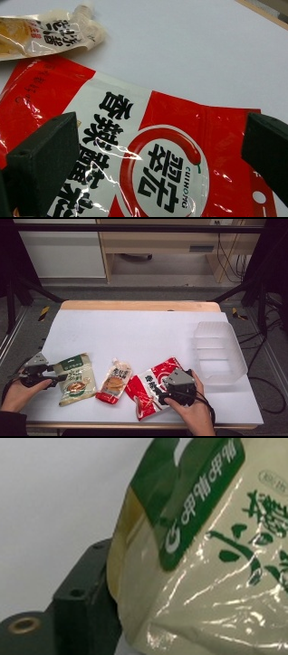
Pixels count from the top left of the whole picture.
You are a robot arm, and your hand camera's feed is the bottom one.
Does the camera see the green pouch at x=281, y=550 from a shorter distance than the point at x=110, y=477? yes
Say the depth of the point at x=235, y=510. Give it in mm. The distance from the camera to the point at x=235, y=510 is 147 mm.
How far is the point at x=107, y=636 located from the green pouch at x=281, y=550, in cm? The point at x=107, y=636 and the green pouch at x=281, y=550 sit about 8.9 cm from each other.
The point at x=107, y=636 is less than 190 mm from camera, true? yes
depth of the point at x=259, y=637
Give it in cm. Along the camera's viewing axis, the point at x=259, y=637 is 12.1 cm out.
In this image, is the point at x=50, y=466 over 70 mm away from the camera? yes
